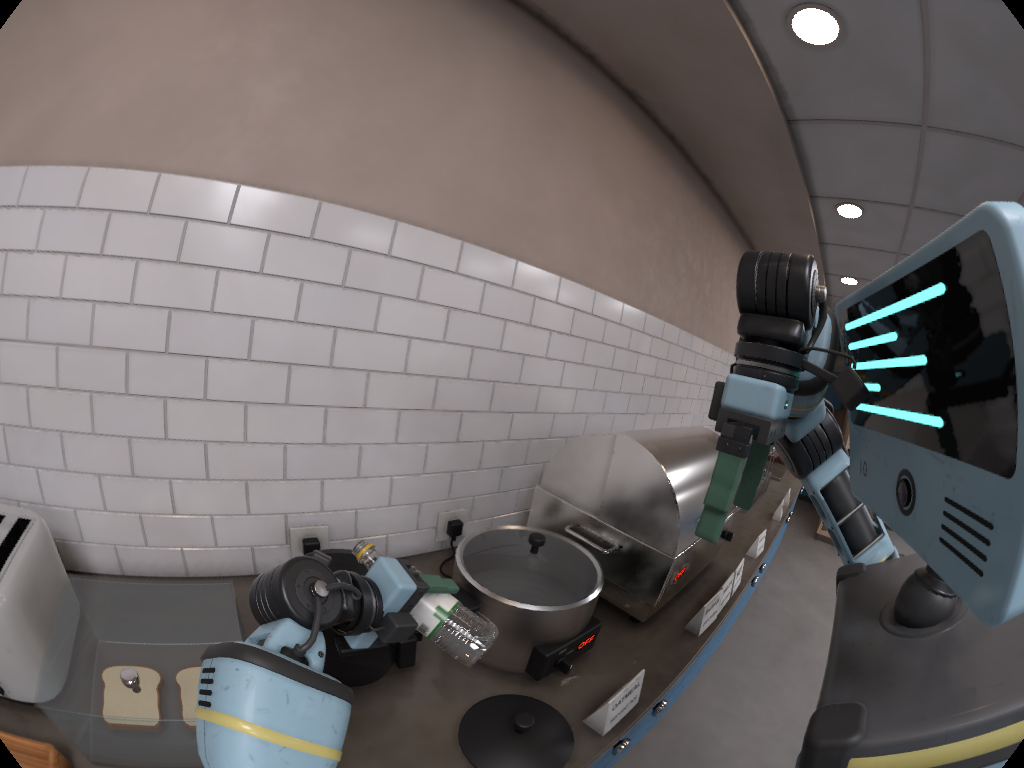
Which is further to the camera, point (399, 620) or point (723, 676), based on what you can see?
point (723, 676)

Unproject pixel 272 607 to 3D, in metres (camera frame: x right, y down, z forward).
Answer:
(-0.197, 0.184, 0.227)

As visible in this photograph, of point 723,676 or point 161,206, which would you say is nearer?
point 161,206

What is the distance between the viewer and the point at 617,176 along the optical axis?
101.9 centimetres

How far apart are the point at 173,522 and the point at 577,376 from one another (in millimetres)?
1041

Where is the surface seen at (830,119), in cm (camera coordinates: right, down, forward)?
(110.8, -92.0, 72.8)

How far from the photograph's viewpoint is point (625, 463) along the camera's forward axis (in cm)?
72.8

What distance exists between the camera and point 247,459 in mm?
542

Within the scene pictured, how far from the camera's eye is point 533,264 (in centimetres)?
88.1

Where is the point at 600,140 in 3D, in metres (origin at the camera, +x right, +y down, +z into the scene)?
(0.266, -0.731, 0.941)

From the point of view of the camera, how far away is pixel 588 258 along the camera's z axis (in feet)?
3.291

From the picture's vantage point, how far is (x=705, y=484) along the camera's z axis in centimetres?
74.5

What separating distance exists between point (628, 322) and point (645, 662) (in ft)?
3.187

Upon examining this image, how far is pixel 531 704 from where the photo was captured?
43.1 cm

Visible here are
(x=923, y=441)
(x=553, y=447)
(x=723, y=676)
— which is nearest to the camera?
(x=923, y=441)

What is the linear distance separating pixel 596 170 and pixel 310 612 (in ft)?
3.799

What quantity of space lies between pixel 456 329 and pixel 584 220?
0.502 metres

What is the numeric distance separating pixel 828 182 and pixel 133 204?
224.0 centimetres

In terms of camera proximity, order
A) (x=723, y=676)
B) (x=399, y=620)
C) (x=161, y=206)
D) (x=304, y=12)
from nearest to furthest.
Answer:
1. (x=399, y=620)
2. (x=161, y=206)
3. (x=304, y=12)
4. (x=723, y=676)

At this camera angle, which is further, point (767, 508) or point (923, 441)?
point (767, 508)

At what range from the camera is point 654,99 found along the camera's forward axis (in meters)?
0.975

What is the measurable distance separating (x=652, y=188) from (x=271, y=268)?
3.985ft

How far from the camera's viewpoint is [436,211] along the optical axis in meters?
0.691
